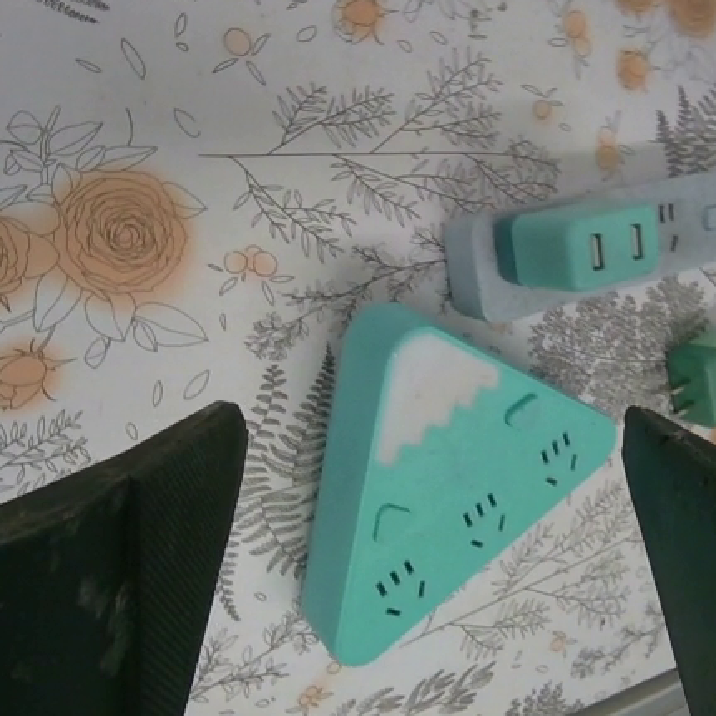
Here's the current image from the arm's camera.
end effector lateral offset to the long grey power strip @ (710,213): 130 millimetres to the right
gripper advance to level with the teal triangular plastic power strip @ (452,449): 41 millimetres
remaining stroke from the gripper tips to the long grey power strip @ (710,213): 160 millimetres
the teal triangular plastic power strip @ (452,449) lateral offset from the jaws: 8 millimetres to the right
